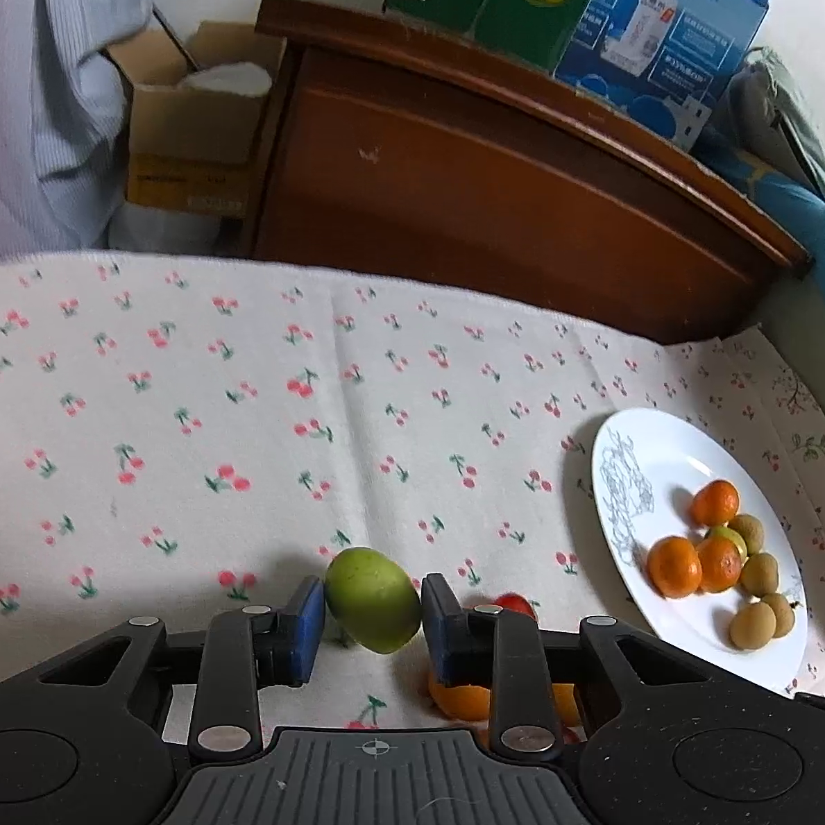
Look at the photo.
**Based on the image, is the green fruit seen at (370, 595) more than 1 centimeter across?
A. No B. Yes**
B. Yes

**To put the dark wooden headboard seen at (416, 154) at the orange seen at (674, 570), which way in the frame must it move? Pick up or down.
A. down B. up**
A. down

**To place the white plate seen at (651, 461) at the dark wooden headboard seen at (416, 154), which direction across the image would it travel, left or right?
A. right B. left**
B. left

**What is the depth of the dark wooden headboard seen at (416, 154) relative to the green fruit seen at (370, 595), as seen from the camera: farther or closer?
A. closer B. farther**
B. farther

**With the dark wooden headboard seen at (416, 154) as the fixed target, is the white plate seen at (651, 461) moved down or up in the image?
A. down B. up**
B. up

